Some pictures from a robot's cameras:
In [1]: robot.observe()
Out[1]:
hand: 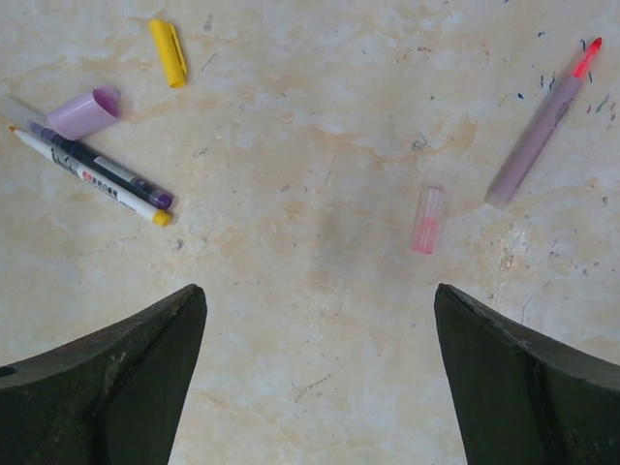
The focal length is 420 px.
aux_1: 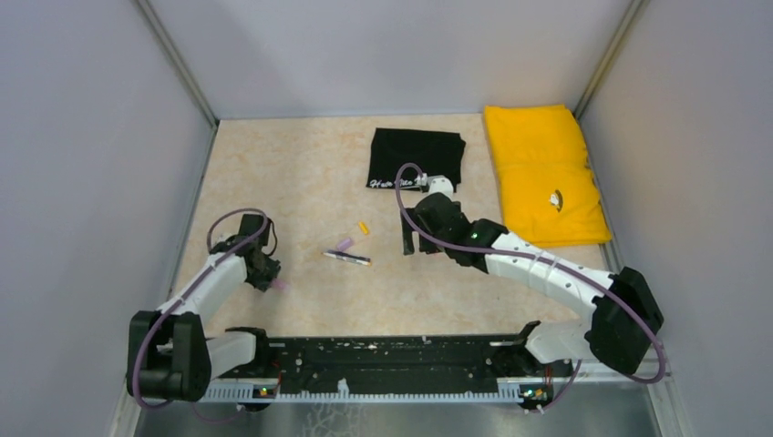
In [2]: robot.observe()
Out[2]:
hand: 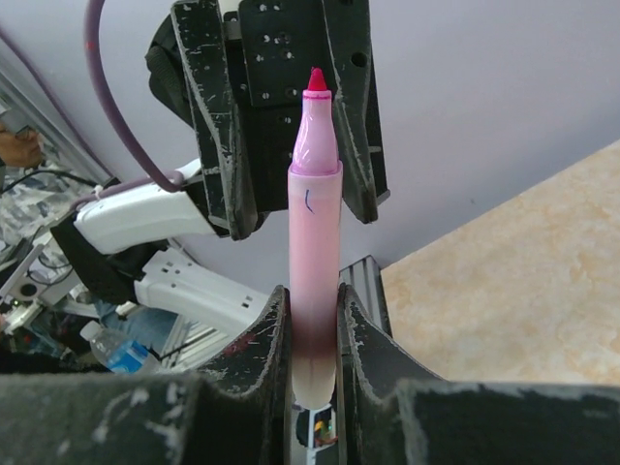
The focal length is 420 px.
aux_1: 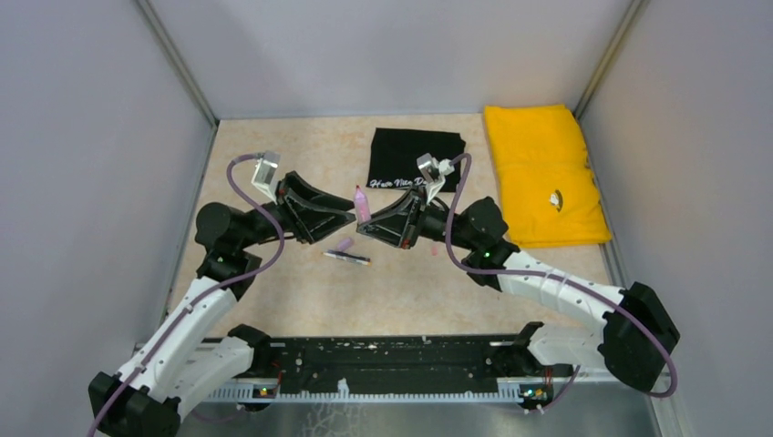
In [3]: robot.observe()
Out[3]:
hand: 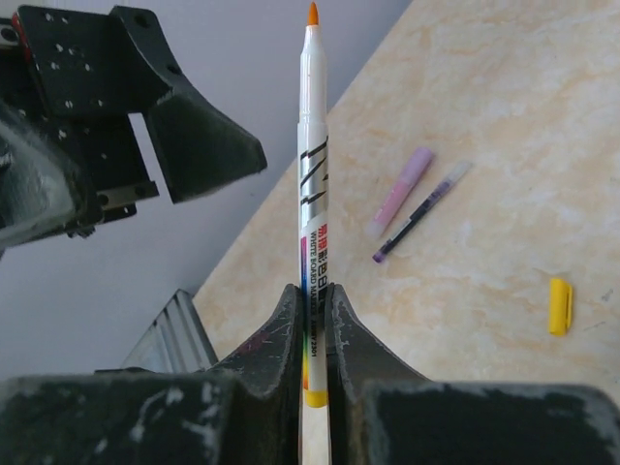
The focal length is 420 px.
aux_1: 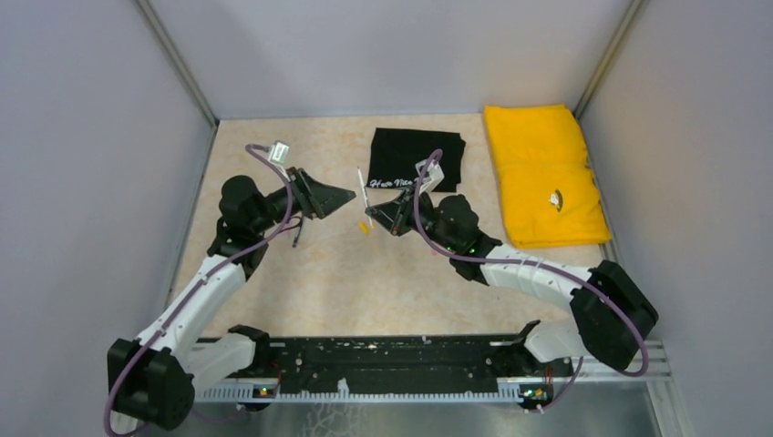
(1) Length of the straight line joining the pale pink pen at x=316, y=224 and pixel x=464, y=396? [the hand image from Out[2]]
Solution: 0.081 meters
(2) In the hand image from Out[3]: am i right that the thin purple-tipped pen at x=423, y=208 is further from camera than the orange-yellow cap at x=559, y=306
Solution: Yes
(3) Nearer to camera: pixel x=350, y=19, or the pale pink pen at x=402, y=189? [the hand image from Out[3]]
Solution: The pale pink pen at x=402, y=189
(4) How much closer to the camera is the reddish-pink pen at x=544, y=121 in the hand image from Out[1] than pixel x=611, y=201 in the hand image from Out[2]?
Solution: 0.306 meters
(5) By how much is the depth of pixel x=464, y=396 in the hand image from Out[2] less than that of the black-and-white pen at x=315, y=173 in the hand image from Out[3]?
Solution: 0.101 meters
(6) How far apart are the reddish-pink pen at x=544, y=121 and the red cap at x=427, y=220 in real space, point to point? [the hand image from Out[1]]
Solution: 0.085 meters
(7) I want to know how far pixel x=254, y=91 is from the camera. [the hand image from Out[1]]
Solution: 0.268 meters
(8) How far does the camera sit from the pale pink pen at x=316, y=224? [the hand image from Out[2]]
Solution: 0.112 meters
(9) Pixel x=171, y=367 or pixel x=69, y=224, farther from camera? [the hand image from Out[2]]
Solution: Pixel x=171, y=367
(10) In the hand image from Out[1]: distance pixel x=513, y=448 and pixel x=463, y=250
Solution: 0.175 meters
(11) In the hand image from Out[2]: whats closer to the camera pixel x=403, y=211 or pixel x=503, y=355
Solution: Pixel x=503, y=355
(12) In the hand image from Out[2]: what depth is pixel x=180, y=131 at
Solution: 0.676 meters
